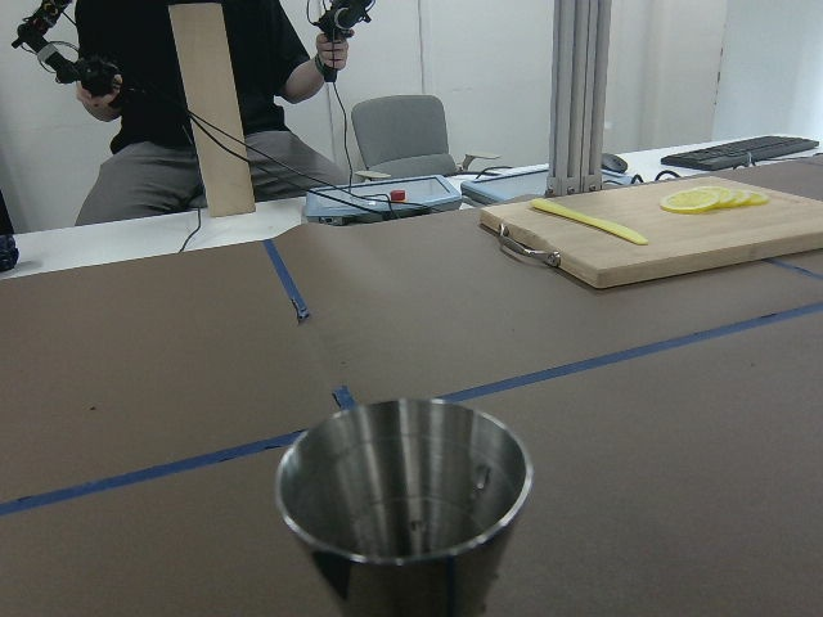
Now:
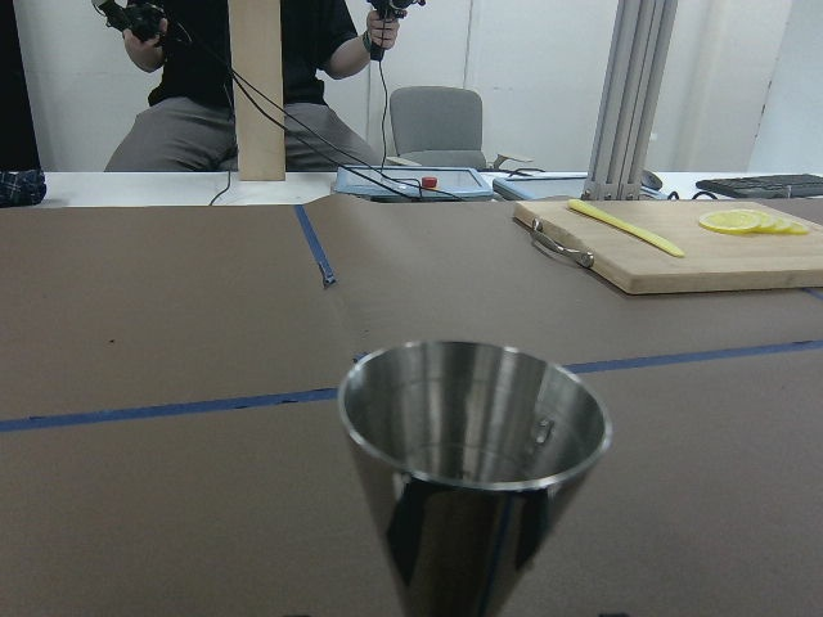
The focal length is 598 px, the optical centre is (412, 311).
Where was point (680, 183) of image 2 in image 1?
[647, 161]
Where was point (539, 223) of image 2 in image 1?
[505, 227]
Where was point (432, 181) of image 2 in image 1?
[401, 194]
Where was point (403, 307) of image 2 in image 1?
[377, 333]
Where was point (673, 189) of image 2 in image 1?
[637, 170]
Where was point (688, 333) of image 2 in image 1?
[658, 321]
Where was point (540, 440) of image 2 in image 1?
[480, 485]
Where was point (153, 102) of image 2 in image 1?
[115, 149]
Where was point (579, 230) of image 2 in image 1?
[544, 230]
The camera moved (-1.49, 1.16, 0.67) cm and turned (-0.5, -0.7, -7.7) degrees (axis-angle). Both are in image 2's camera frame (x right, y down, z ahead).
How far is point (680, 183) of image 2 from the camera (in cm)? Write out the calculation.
Same point in image 1: (647, 161)
Lens distortion: small
Corrected for the turn = (647, 161) rotated by (0.5, 0.7, 7.7) degrees = (674, 188)
Shift in x = 674 − 680 = -6 px, too small to triangulate
Depth by eye ≈ 148.6 cm
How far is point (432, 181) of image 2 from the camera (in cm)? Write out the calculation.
Same point in image 1: (401, 194)
Lens distortion: small
Corrected for the turn = (401, 194) rotated by (0.5, 0.7, 7.7) degrees = (424, 189)
Shift in x = 424 − 432 = -8 px, too small to triangulate
Depth by eye ≈ 109.7 cm
